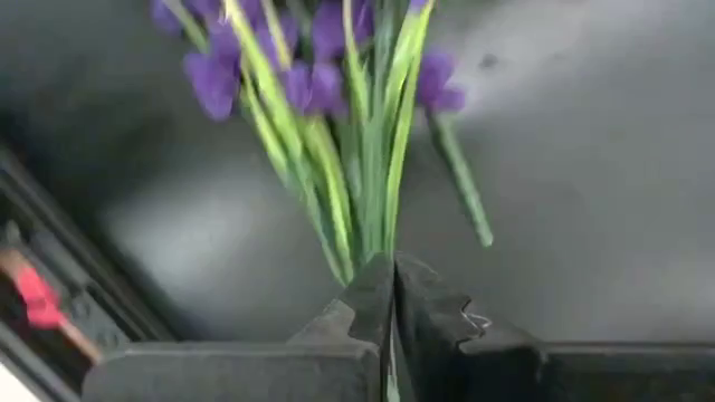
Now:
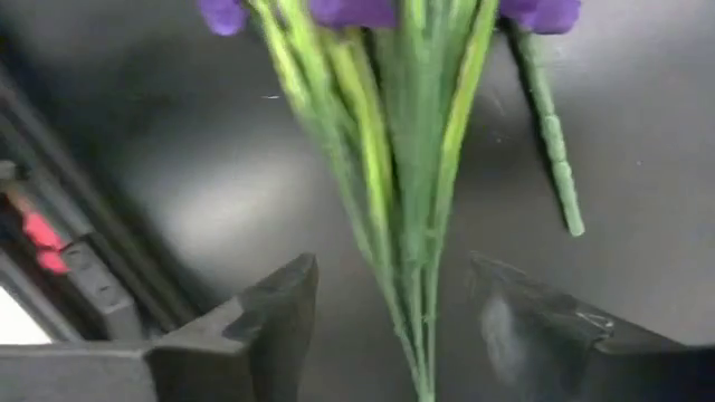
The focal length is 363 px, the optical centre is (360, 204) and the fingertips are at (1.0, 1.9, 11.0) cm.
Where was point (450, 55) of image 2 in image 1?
[386, 129]
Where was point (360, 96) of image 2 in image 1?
[326, 158]
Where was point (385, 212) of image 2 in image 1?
[348, 241]
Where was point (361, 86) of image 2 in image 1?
[326, 152]
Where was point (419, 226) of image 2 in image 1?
[374, 250]
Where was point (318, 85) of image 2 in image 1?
[294, 151]
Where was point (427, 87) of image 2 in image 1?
[373, 149]
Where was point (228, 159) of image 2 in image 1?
[208, 208]
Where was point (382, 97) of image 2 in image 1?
[341, 160]
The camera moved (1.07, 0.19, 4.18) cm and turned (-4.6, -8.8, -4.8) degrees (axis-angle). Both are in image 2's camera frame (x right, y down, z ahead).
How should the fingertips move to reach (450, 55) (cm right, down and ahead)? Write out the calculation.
Same point in image 1: (386, 129)
Lens distortion: small
Corrected for the turn = (386, 129) rotated by (4.6, 8.8, 4.8) degrees = (452, 101)
Disparity in y = 101 - 55 = 46 px
Pixels from centre = 101 - 204 = -103 px
Depth = (focal length * move down - pixels from centre * move ahead) / disparity = (363 * 0.19 - (-103) * 4.18) / 46 = (68.97 - (-430.54)) / 46 = 499.51 / 46 = 10.9 cm
Right of the camera = (x - centre x) * depth / focal length = (450 - 360) * 10.9 / 363 = 2.7 cm
Down from the camera = (y - centre y) * depth / focal length = (55 - 204) * 10.9 / 363 = -4.5 cm
Offset = (right, down, depth) - fingertips = (2.7, -4.5, 10.9) - (1.0, 1.9, 11.0) = (1.7, -6.4, -0.1) cm
Is that point where the fingertips would close? no
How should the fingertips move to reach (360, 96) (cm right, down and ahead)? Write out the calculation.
Same point in image 1: (326, 158)
Lens distortion: small
Corrected for the turn = (326, 158) rotated by (4.6, 8.8, 4.8) degrees = (387, 128)
Disparity in y = 128 - 96 = 32 px
Pixels from centre = 128 - 204 = -76 px
Depth = (focal length * move down - pixels from centre * move ahead) / disparity = (363 * 0.19 - (-76) * 4.18) / 32 = (68.97 - (-317.68)) / 32 = 386.65 / 32 = 12.1 cm
Right of the camera = (x - centre x) * depth / focal length = (360 - 360) * 12.1 / 363 = 0.0 cm
Down from the camera = (y - centre y) * depth / focal length = (96 - 204) * 12.1 / 363 = -3.6 cm
Offset = (right, down, depth) - fingertips = (0.0, -3.6, 12.1) - (1.0, 1.9, 11.0) = (-1.0, -5.5, 1.1) cm
Is that point where the fingertips would close? no
